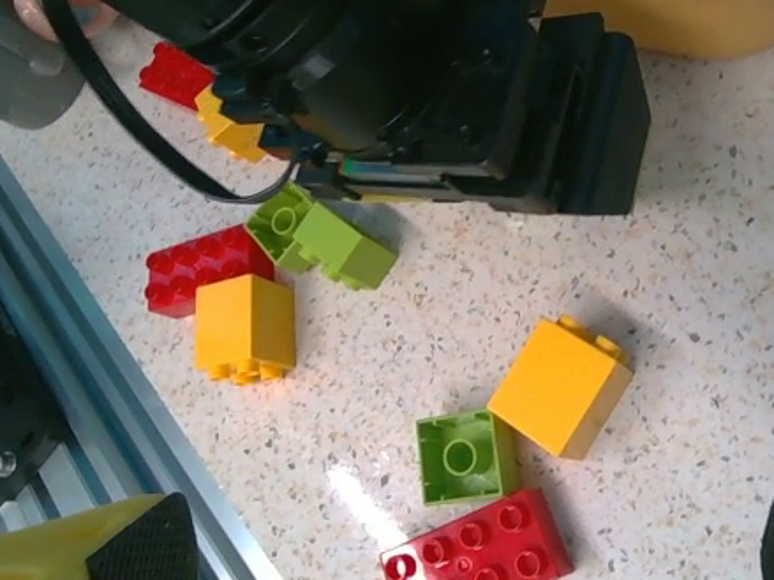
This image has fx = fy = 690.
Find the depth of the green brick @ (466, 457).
25.8 centimeters.
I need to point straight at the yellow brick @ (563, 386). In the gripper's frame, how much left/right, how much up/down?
Right by 3.0 centimeters and down by 6.6 centimeters.
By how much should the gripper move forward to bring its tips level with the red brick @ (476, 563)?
10.4 centimeters.
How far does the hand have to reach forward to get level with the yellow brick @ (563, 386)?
12.5 centimeters.
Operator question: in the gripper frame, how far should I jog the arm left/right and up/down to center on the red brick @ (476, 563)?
Right by 0.1 centimeters and down by 12.7 centimeters.
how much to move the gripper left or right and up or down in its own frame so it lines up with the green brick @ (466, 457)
Left by 0.3 centimeters and down by 10.4 centimeters.
